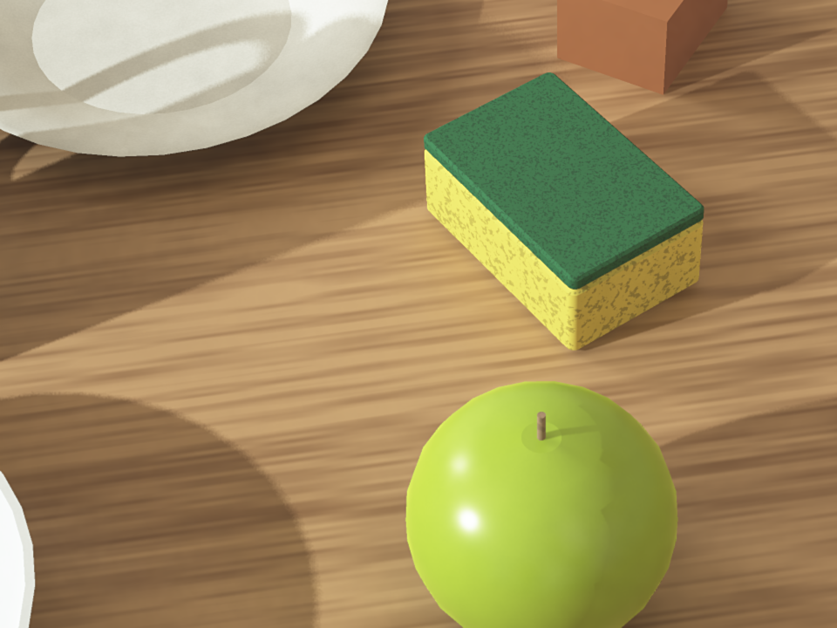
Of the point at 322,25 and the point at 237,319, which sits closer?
the point at 237,319

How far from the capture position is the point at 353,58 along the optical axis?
0.86 metres

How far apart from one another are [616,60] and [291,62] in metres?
0.12

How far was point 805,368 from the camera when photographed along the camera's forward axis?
77.3 centimetres

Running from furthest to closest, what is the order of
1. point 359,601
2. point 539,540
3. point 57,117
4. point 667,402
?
point 57,117
point 667,402
point 359,601
point 539,540

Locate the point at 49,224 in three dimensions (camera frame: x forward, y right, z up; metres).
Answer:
(0.833, -0.135, 0.033)

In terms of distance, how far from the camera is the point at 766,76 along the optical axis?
0.87 meters

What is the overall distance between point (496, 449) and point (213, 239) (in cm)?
20.2

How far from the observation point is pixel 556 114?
80.6 cm

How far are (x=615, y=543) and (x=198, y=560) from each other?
149 millimetres

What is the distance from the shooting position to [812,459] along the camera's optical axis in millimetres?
747

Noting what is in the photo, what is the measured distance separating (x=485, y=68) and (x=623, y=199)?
126mm

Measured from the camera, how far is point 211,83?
87.5 centimetres

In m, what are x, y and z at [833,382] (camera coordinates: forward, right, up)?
(0.768, 0.140, -0.023)

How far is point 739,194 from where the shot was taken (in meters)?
0.83

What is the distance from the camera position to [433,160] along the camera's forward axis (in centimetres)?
80.4

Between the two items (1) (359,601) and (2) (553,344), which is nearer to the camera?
(1) (359,601)

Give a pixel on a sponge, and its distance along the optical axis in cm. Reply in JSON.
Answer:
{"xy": [563, 209], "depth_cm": 77.5}
